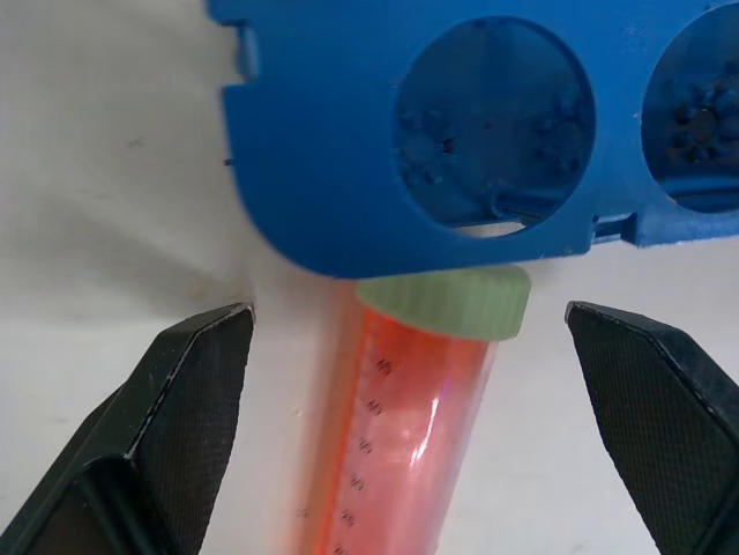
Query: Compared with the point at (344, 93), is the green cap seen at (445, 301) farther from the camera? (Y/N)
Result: Y
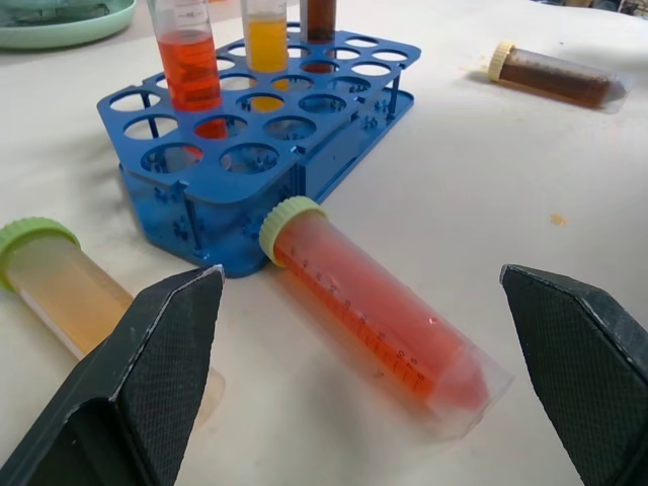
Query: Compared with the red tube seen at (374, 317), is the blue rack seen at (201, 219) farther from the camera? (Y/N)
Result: Y
